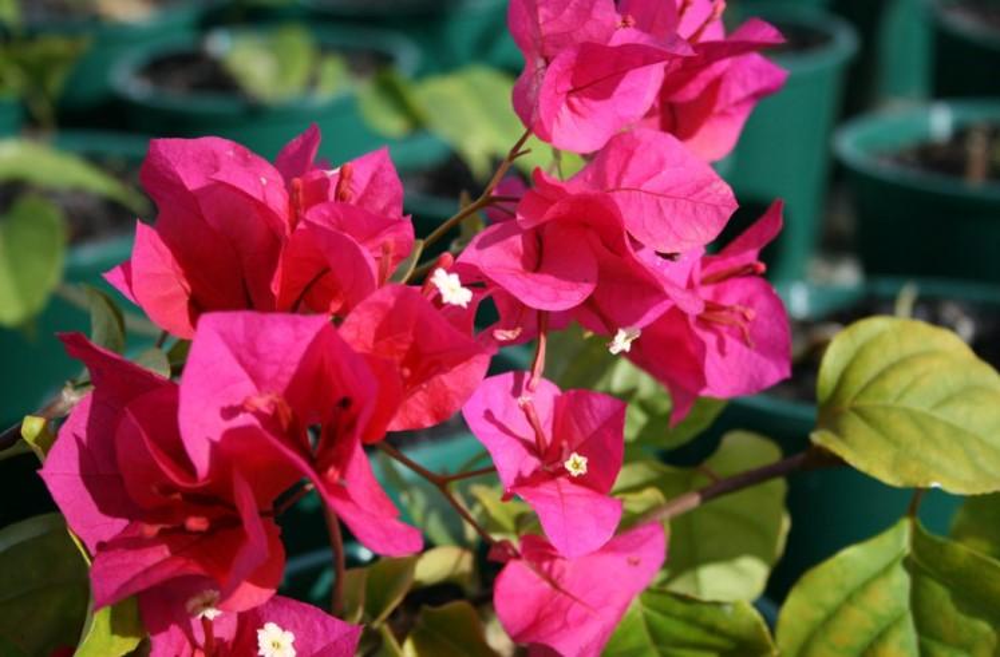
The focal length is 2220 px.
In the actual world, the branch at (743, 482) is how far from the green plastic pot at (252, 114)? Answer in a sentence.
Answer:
The green plastic pot at (252, 114) lies at a distance from the branch at (743, 482) of about 0.507 meters.
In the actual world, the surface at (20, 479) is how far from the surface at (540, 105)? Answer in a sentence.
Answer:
The surface at (540, 105) lies at a distance from the surface at (20, 479) of about 0.148 meters.
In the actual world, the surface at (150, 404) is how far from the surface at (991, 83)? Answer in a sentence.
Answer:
The surface at (991, 83) lies at a distance from the surface at (150, 404) of about 0.733 meters.
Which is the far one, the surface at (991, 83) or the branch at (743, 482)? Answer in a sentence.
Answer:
Of the two, the surface at (991, 83) and the branch at (743, 482), the farther is the surface at (991, 83).
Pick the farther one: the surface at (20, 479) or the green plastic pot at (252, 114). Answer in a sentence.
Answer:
Comparing the green plastic pot at (252, 114) and the surface at (20, 479), the more distant object is the green plastic pot at (252, 114).
